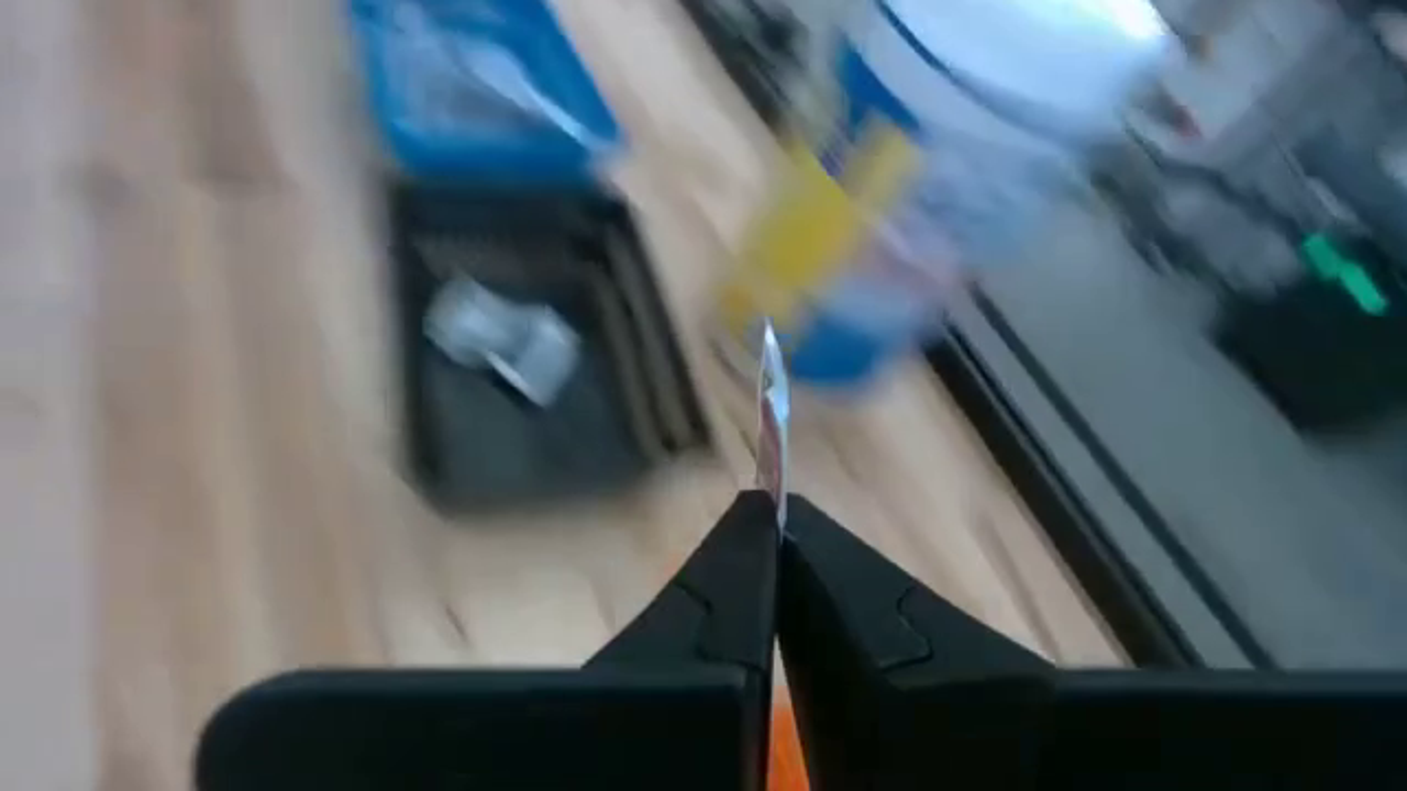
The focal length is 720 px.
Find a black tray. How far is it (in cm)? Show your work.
Pixel: (544, 244)
Edges: (539, 192), (561, 497)
Size in pixels = √((561 - 539)² + (497 - 192)²) = 306 px
Real size ≈ 14.1 cm
Depth = focal length · real size / size in pixels = 720 · 14.1 / 306 = 33.2 cm
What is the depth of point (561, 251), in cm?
35.3
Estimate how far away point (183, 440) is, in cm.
26.1
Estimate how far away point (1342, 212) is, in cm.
216.9
